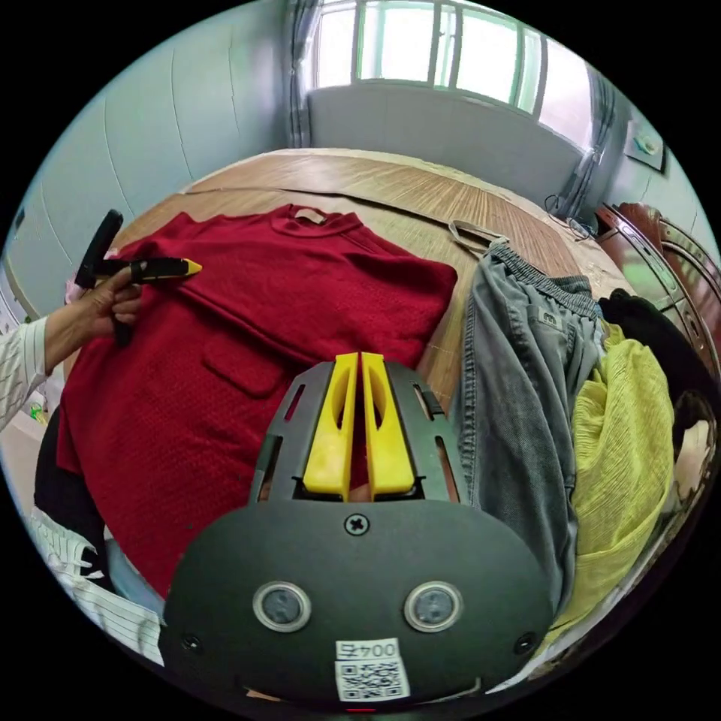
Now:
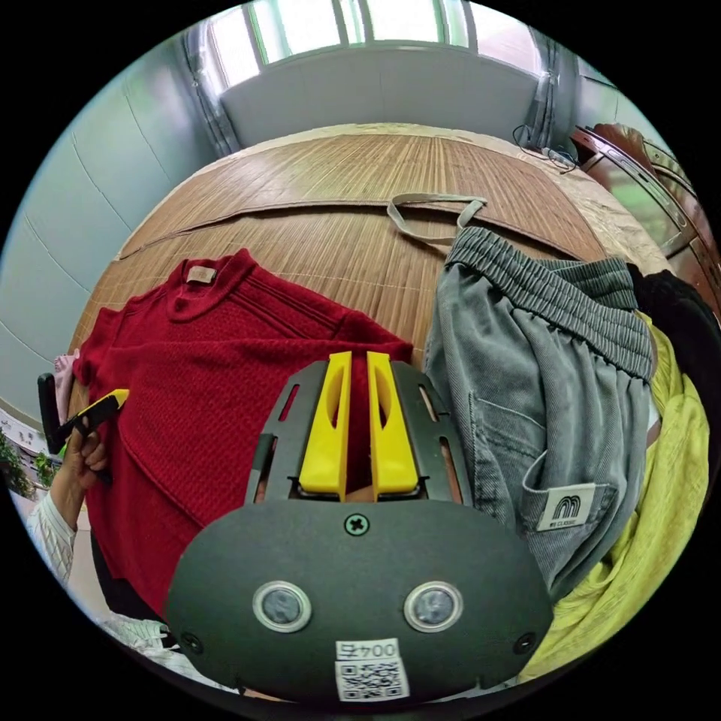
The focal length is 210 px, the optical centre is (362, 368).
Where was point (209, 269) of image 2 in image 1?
[318, 215]
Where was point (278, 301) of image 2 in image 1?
[380, 246]
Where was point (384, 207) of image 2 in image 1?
[447, 224]
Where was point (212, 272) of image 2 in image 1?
[321, 218]
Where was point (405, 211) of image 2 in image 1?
[459, 230]
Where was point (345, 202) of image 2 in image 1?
[421, 213]
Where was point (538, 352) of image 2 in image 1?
[528, 291]
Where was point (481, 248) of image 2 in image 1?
[503, 251]
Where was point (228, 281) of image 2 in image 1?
[341, 225]
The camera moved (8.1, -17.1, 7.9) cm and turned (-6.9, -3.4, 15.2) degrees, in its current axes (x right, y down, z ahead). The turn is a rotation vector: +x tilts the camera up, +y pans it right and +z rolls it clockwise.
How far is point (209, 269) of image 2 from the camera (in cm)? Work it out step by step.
Match in image 1: (318, 215)
Lens distortion: too large to triangulate
Depth by eye ≈ 24.6 cm
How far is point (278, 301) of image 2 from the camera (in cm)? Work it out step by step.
Match in image 1: (380, 246)
Lens distortion: too large to triangulate
Depth by eye ≈ 21.3 cm
